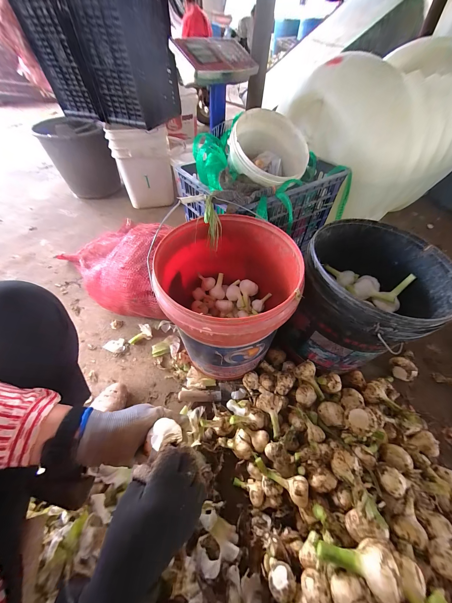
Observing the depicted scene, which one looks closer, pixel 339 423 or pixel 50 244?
pixel 339 423

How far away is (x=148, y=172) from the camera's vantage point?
1.068m

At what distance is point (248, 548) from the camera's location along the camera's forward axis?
44.6 centimetres

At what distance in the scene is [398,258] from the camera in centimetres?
54.7

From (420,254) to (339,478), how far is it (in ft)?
1.705

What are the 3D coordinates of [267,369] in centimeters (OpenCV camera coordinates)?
(11.6, 18.9, 60.8)

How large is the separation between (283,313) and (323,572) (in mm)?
428

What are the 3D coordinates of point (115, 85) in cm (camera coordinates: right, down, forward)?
(-43.5, -84.7, 85.2)

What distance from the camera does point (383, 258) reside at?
0.571 meters

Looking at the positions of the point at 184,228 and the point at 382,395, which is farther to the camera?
the point at 382,395

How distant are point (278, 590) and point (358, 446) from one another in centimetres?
28.6

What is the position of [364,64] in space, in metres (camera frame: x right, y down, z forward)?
(0.379, -0.649, 0.595)

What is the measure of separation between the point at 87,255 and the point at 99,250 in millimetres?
59

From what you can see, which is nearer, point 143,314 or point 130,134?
point 143,314

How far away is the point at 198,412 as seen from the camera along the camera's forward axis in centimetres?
59.3

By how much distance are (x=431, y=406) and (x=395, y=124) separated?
887 mm

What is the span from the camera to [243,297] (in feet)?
2.188

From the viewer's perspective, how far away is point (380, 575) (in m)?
0.310

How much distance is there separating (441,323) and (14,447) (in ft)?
2.091

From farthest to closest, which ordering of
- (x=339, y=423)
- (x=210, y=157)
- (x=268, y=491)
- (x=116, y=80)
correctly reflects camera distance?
(x=116, y=80) > (x=210, y=157) > (x=339, y=423) > (x=268, y=491)

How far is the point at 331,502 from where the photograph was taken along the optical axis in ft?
1.434

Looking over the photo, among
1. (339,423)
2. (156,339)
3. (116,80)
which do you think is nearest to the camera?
(339,423)

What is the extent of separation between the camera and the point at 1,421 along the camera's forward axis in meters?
0.246
